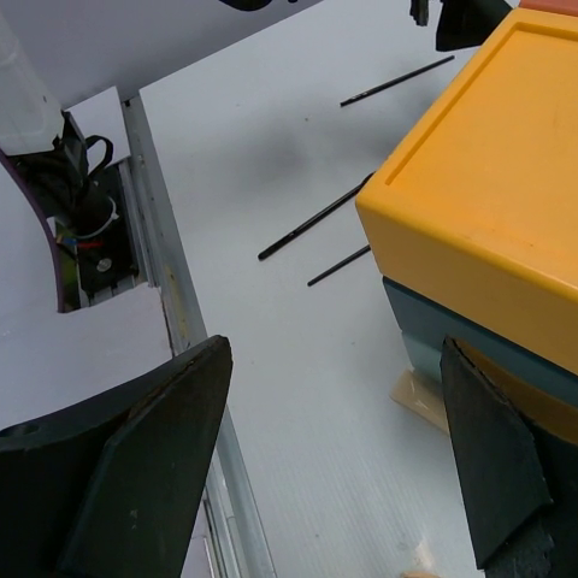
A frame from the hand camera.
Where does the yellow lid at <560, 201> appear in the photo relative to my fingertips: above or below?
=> Above.
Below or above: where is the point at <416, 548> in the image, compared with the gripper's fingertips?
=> Below.
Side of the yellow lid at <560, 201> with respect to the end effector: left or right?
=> Right.
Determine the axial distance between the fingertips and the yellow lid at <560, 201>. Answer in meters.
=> 0.080 m.
